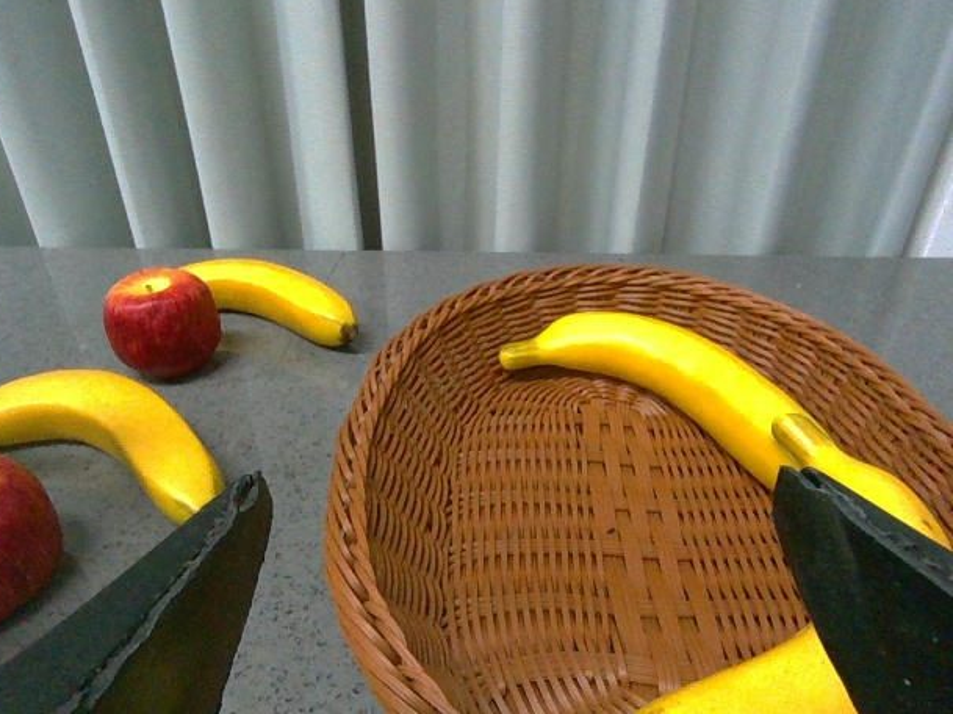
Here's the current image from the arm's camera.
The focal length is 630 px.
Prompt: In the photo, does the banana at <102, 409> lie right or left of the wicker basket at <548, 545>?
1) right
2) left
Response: 2

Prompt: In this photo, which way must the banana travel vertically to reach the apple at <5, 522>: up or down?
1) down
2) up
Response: 1

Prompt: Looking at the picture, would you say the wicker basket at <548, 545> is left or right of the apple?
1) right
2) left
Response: 1

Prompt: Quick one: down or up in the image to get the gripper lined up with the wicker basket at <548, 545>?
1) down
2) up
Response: 1

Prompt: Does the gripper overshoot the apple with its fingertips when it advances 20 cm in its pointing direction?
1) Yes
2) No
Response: 1

